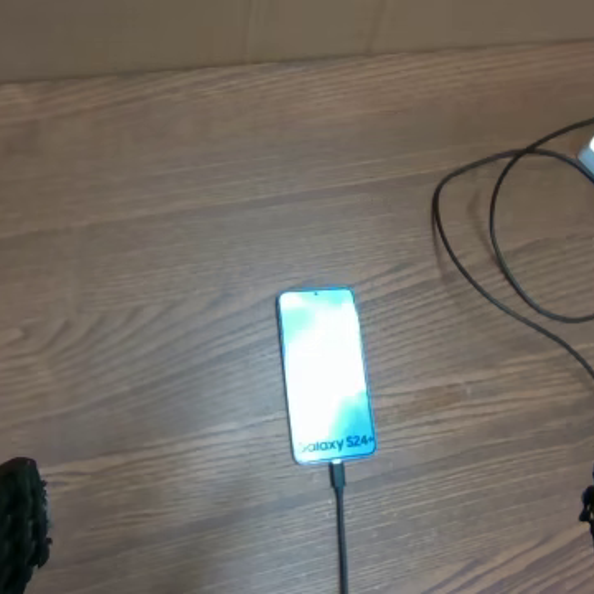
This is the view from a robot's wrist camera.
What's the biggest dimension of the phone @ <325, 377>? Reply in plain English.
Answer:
In the real world, the longest dimension of the phone @ <325, 377> is about 157 millimetres.
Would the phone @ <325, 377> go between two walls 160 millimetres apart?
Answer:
yes
